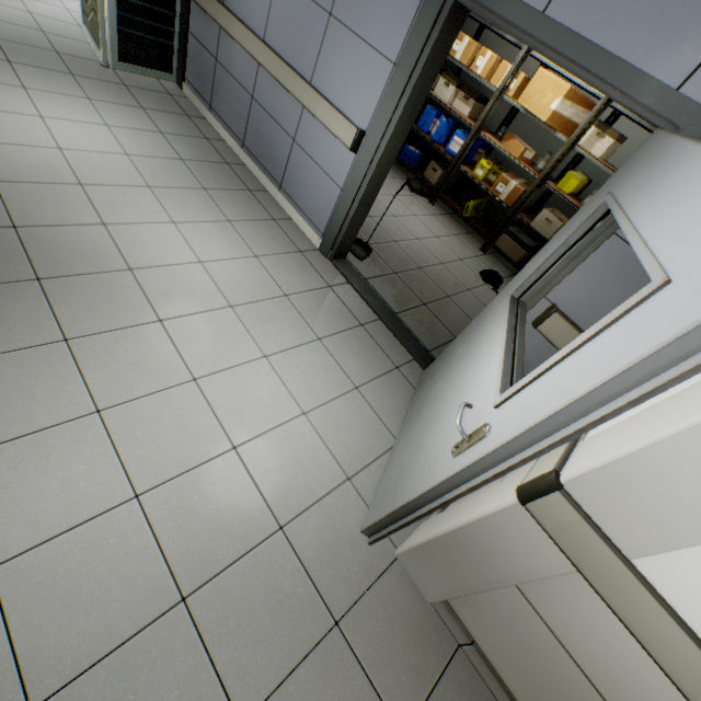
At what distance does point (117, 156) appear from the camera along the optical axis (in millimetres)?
3189

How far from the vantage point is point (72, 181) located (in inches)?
108

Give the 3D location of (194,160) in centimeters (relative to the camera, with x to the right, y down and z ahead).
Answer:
(-164, -199, 368)

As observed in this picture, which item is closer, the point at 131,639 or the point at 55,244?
the point at 131,639

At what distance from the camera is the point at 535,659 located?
153cm

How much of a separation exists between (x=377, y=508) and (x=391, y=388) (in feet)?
3.47

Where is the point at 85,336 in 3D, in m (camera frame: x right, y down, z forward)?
(-1.53, -0.08, 2.03)

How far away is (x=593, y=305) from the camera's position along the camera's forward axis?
6.84ft

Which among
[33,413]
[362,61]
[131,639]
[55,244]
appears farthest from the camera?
[362,61]

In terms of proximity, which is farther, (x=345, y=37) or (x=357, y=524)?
(x=345, y=37)

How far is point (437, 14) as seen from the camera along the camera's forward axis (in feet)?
7.27

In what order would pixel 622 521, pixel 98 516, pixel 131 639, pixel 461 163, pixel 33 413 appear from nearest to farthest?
pixel 622 521 < pixel 131 639 < pixel 98 516 < pixel 33 413 < pixel 461 163

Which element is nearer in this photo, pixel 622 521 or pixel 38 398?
pixel 622 521

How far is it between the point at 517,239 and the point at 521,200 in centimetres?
51

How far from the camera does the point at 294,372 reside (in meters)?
2.49

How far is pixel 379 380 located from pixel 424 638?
62.6 inches

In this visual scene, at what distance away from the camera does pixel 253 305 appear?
2.73 meters

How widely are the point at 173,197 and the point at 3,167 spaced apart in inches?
43.7

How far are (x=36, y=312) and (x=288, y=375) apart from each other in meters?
1.48

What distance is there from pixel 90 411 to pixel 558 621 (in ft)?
7.63

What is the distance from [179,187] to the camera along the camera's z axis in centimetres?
327

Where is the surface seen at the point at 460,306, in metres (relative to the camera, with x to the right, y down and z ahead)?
(1.29, -0.52, 4.10)

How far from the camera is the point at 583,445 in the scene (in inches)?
52.6
